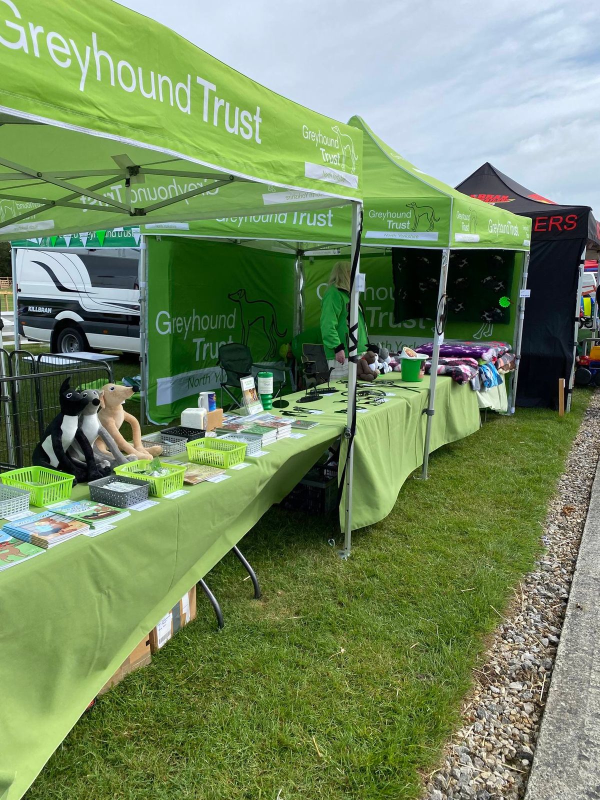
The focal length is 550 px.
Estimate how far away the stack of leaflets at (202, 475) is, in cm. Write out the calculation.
Endpoints: (185, 465), (224, 473)
Real size ≈ 15.4 cm
Size in pixels = √((224 − 185)² + (473 − 465)²) = 40 px
Depth = focal length × real size ÷ size in pixels = 550 × 15.4 ÷ 40 = 211.8 cm
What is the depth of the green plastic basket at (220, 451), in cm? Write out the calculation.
Endpoints: (186, 447), (245, 458)
Real size ≈ 24.9 cm
Size in pixels = √((245 − 186)² + (458 − 447)²) = 60 px
Depth = focal length × real size ÷ size in pixels = 550 × 24.9 ÷ 60 = 228.2 cm
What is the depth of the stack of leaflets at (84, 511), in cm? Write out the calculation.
Endpoints: (48, 510), (129, 514)
Real size ≈ 25.9 cm
Size in pixels = √((129 − 48)² + (514 − 510)²) = 81 px
Depth = focal length × real size ÷ size in pixels = 550 × 25.9 ÷ 81 = 175.9 cm
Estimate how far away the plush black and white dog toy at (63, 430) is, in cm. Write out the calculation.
Endpoints: (68, 378), (68, 474)
Real size ≈ 34.1 cm
Size in pixels = 474 − 378 = 96 px
Depth = focal length × real size ÷ size in pixels = 550 × 34.1 ÷ 96 = 195.4 cm
